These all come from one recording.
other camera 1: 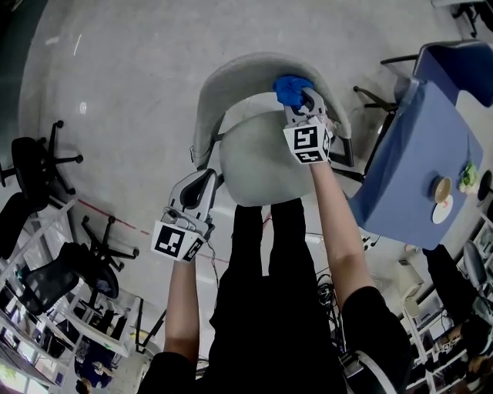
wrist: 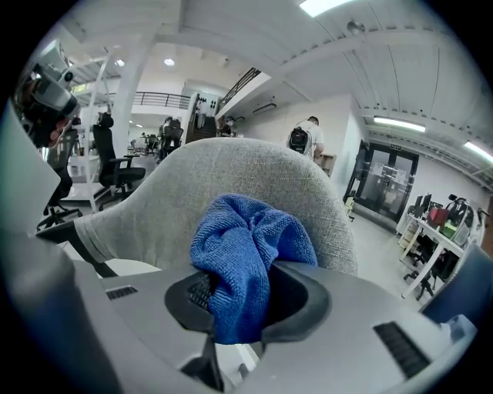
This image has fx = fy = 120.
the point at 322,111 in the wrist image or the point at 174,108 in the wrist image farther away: the point at 174,108 in the wrist image
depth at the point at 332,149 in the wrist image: 2.22 m
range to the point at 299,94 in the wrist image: 2.59 m
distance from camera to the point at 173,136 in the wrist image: 2.77 m
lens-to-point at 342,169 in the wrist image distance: 2.30 m
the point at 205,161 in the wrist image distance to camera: 0.17 m
